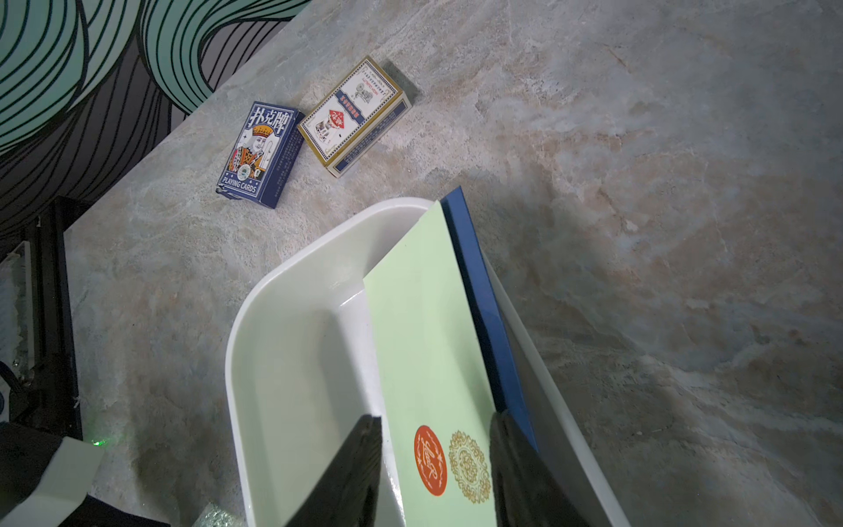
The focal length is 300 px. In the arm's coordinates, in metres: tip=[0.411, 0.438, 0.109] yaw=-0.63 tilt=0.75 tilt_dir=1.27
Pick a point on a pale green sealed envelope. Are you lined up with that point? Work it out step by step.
Pale green sealed envelope: pixel (429, 355)
Going straight down, the gripper lands at: (452, 408)
Offset right in the picture ~ -0.014 m
Offset up in the picture ~ 0.019 m
Picture right, in the arm's axes = (cos(yaw), sin(yaw)) = (cos(-0.63), sin(-0.63)) = (0.808, -0.589)
Picture up, in the arm's axes = (-sin(yaw), cos(yaw)) = (0.589, 0.808)
Move = offset right * picture right + offset up * picture up = -0.014 * (0.808, -0.589) + 0.019 * (0.589, 0.808) = (0.000, 0.024) m
New position = tip + move = (0.411, 0.438) + (0.000, 0.024) = (0.411, 0.462) m
Distance to move = sqrt(0.000**2 + 0.024**2) = 0.024 m
Lined up (within 0.02 m)? 0.024 >= 0.02, so no
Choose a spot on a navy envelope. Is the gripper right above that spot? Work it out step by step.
Navy envelope: pixel (479, 291)
Going straight down, the gripper lands at: (452, 408)
Offset right in the picture ~ 0.014 m
Offset up in the picture ~ 0.044 m
Picture right, in the arm's axes = (cos(yaw), sin(yaw)) = (cos(-0.63), sin(-0.63)) = (0.808, -0.589)
Picture up, in the arm's axes = (-sin(yaw), cos(yaw)) = (0.589, 0.808)
Move = offset right * picture right + offset up * picture up = 0.014 * (0.808, -0.589) + 0.044 * (0.589, 0.808) = (0.037, 0.027) m
New position = tip + move = (0.411, 0.438) + (0.037, 0.027) = (0.448, 0.465) m
Distance to move = sqrt(0.037**2 + 0.027**2) = 0.046 m
Lined up (within 0.02 m)? 0.046 >= 0.02, so no
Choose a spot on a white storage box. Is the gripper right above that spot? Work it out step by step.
White storage box: pixel (291, 346)
Going straight down, the gripper lands at: (452, 408)
Offset right in the picture ~ -0.129 m
Offset up in the picture ~ 0.020 m
Picture right, in the arm's axes = (cos(yaw), sin(yaw)) = (cos(-0.63), sin(-0.63)) = (0.808, -0.589)
Picture up, in the arm's axes = (-sin(yaw), cos(yaw)) = (0.589, 0.808)
Move = offset right * picture right + offset up * picture up = -0.129 * (0.808, -0.589) + 0.020 * (0.589, 0.808) = (-0.092, 0.092) m
New position = tip + move = (0.411, 0.438) + (-0.092, 0.092) = (0.319, 0.530) m
Distance to move = sqrt((-0.092)**2 + 0.092**2) = 0.130 m
Lined up (within 0.02 m)? 0.130 >= 0.02, so no
